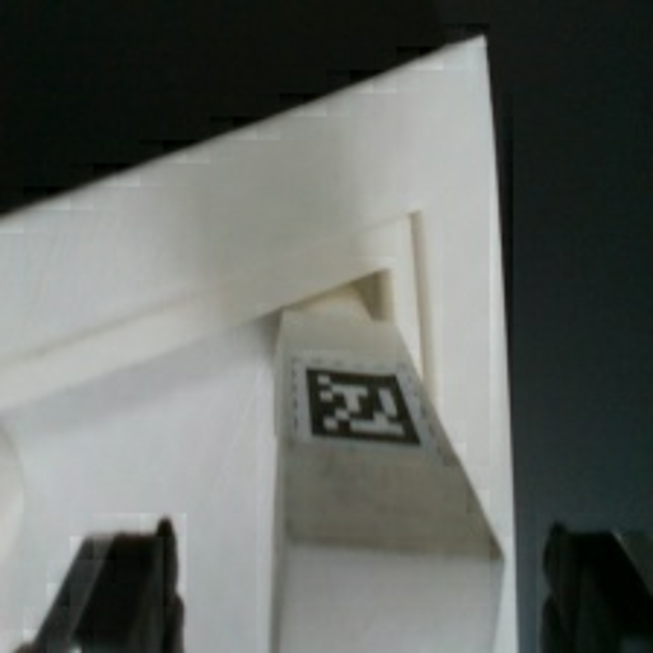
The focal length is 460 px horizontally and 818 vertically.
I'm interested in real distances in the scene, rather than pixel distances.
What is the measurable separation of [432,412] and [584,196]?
9.7 centimetres

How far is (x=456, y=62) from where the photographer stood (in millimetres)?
118

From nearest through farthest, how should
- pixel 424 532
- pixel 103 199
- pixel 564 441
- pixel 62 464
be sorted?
pixel 424 532 → pixel 103 199 → pixel 62 464 → pixel 564 441

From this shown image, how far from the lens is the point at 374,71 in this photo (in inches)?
5.56

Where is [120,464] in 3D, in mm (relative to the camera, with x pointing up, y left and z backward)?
(-26, 68, -149)

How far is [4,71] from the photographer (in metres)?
0.13

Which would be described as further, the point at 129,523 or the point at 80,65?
the point at 129,523

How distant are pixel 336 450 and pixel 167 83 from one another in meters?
0.09

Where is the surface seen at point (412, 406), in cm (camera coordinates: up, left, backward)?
(-1.0, -1.6, -9.1)

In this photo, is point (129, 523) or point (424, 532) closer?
point (424, 532)

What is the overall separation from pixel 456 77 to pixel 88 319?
0.328 feet

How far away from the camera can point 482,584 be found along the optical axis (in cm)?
6.2

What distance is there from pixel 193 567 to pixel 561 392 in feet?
0.44

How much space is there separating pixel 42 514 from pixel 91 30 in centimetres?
8.7

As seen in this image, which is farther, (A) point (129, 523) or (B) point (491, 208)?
(A) point (129, 523)

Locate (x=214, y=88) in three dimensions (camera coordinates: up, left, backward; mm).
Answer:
(39, 35, -137)

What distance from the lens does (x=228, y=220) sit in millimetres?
118

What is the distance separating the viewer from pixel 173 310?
0.12 metres

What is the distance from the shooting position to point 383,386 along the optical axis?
0.316 feet

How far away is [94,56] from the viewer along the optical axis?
13.2 cm

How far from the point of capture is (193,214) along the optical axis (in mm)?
116

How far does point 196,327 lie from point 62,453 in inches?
2.33

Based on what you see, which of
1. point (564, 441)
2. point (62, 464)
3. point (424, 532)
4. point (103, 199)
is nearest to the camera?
point (424, 532)
